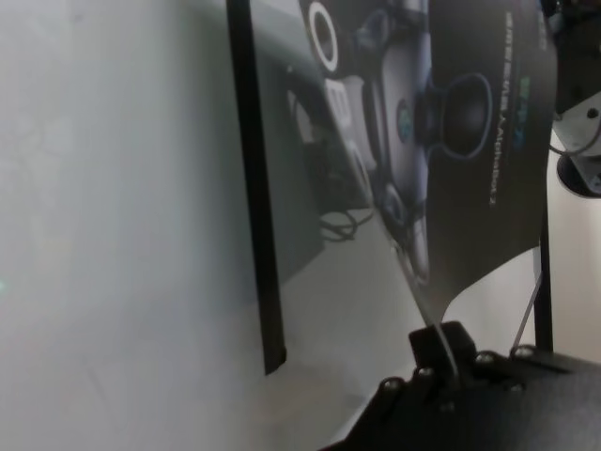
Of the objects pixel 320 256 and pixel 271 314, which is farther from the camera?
pixel 320 256

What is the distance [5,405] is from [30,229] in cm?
4.0

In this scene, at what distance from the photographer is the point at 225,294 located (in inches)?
7.80

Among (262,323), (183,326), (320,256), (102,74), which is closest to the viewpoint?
(102,74)

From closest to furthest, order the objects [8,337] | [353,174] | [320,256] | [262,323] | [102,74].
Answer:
1. [8,337]
2. [102,74]
3. [262,323]
4. [320,256]
5. [353,174]

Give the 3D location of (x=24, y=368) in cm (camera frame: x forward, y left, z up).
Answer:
(13.3, 6.6, -3.1)

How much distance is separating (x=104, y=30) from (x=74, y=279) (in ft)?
0.22

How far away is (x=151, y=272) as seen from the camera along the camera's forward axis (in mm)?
167

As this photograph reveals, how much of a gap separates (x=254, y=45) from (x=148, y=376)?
0.13 m

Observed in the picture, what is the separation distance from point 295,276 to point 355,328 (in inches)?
2.98

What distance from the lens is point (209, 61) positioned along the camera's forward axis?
0.19 meters

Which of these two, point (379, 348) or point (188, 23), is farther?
point (379, 348)

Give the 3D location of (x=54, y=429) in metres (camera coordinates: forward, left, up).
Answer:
(0.139, 0.062, -0.047)

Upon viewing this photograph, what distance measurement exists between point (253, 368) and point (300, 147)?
3.91 inches

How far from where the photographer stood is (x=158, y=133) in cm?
17.0

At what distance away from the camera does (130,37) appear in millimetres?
161

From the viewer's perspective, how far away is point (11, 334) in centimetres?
13.0

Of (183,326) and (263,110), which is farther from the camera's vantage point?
(263,110)

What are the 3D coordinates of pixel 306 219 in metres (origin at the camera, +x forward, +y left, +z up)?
(0.255, 0.000, 0.008)

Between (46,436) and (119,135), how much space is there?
0.261 feet

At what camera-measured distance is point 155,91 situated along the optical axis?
0.17 meters

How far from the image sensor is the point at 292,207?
0.24 meters

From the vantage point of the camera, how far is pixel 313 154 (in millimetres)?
263
